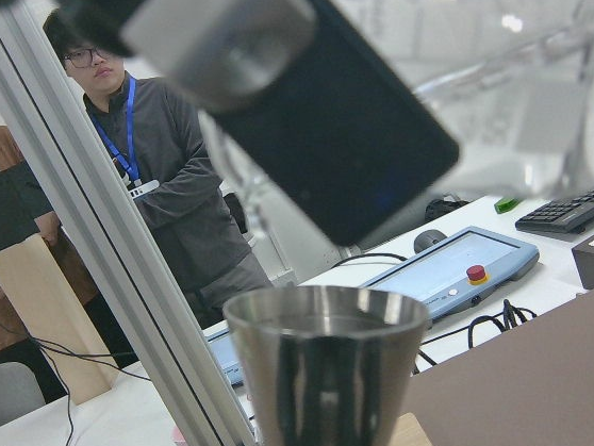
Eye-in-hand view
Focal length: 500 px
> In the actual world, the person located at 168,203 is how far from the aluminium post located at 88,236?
Approximately 0.926m.
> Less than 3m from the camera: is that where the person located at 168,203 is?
Yep
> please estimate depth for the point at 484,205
1.208m or so.
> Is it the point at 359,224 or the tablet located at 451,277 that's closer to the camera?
Should be the point at 359,224.
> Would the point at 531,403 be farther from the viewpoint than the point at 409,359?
Yep
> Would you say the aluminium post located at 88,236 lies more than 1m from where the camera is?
Nope
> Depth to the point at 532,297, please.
0.780m, roughly.
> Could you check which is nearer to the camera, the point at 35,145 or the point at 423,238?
Closer: the point at 35,145
